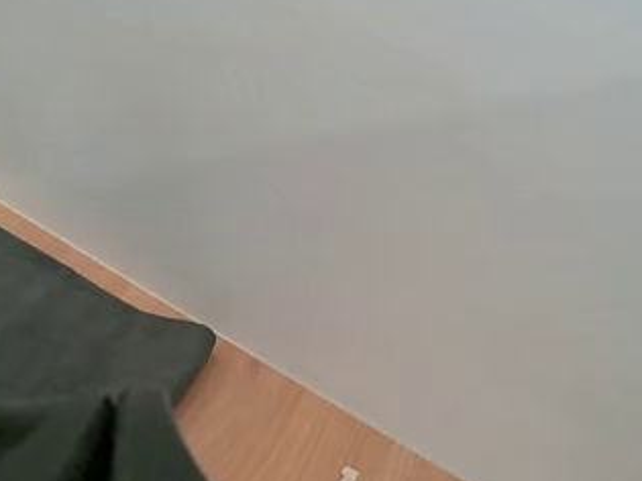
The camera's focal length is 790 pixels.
### How far from the camera would you say the spot at pixel (x=571, y=369) is, in inches?
23.6

### Estimate the distance from the camera to the spot at pixel (x=329, y=378). I need it in inches.
26.7

### Not the pixel distance, the real one: how far is the spot at pixel (x=58, y=263) from the spot at pixel (x=437, y=400), in inches?
13.6

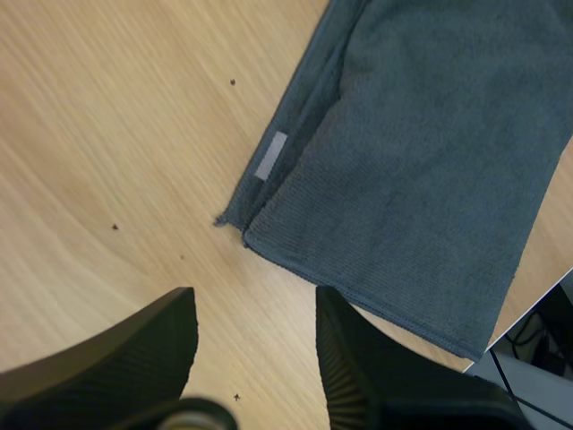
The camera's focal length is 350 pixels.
### How far from the camera would you say the spot at pixel (x=474, y=116) is, in inches?
10.1

### Estimate the distance from the camera to the spot at pixel (x=111, y=324). I need it in inches.
8.2

### Not the pixel distance, the real one: how far is the spot at pixel (x=171, y=159) from the spot at pixel (x=111, y=324), in inches?
4.3

